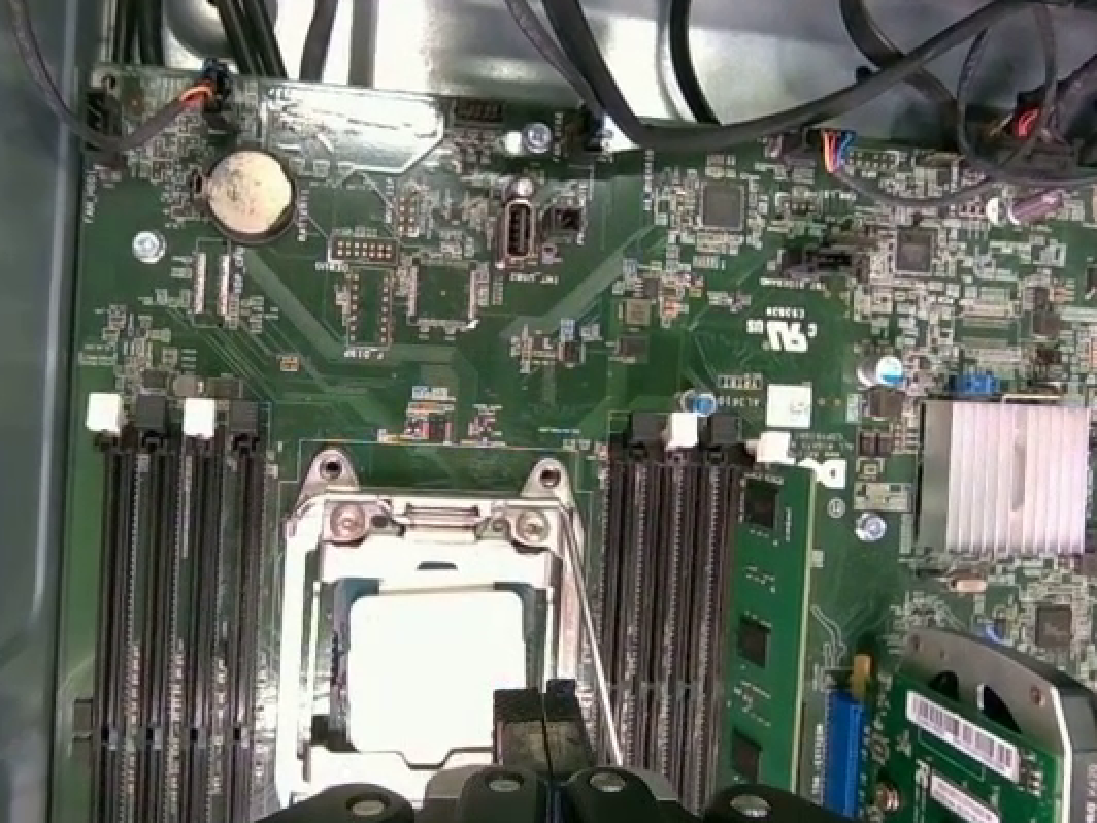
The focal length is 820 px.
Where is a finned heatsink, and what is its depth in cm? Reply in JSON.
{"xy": [1003, 479], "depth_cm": 22.1}
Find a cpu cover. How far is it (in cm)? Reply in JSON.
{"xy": [436, 520], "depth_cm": 20.4}
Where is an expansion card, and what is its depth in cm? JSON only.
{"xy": [990, 762], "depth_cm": 17.3}
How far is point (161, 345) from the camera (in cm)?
19.9
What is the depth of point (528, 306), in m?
0.212
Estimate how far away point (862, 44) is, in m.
0.213
